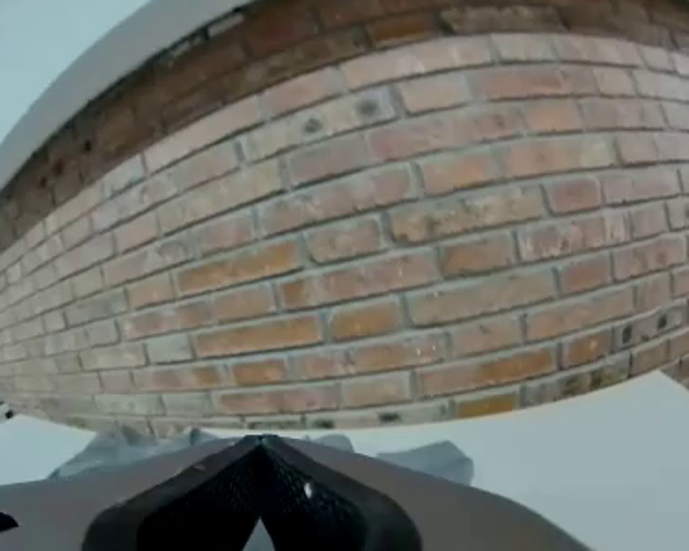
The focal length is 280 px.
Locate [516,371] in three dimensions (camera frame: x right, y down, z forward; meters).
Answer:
(0.281, 0.142, 0.422)

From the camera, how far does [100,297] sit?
43.6 centimetres

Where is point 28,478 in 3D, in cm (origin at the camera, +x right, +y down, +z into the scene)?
(-55.3, 37.7, 21.2)

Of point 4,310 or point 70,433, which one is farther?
point 4,310

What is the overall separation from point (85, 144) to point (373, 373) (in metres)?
0.730

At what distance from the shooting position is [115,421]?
46.4 centimetres

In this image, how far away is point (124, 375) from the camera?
0.450 meters

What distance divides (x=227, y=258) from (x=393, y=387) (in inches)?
13.26

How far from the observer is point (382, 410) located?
43.5 cm

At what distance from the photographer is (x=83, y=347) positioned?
0.449 m

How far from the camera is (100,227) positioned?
1.381 feet

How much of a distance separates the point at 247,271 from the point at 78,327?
474mm

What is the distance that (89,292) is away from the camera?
435 millimetres

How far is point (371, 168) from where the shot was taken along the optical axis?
1.315ft

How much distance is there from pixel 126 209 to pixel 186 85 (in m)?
0.256

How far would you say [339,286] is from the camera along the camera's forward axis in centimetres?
41.9

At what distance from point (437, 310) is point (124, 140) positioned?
2.063 ft

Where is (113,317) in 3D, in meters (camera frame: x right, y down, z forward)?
(-0.472, 0.081, 0.438)

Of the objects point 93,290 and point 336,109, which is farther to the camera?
point 93,290

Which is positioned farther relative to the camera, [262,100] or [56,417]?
[56,417]

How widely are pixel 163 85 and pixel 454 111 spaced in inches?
19.13

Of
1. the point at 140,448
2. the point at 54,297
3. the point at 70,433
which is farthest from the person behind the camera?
the point at 54,297

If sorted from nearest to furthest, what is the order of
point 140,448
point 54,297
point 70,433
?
point 140,448
point 70,433
point 54,297
